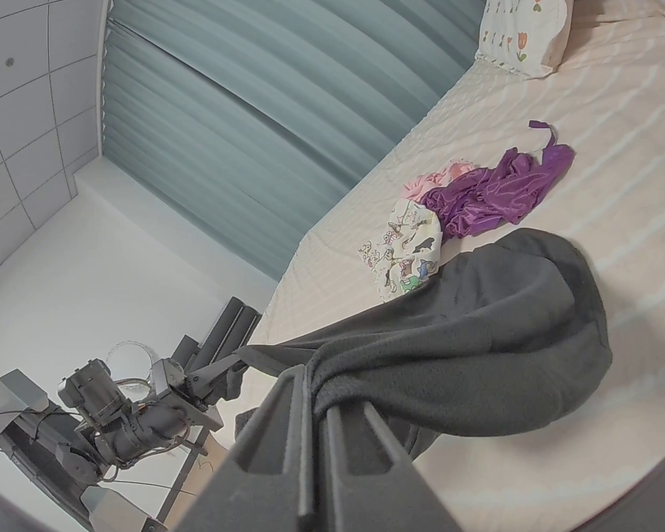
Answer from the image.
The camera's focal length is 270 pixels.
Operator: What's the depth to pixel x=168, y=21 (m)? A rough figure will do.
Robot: 1.3 m
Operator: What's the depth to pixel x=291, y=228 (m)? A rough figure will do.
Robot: 2.5 m
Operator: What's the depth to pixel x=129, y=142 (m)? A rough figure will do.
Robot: 2.3 m
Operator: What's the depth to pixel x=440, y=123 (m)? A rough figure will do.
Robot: 1.0 m
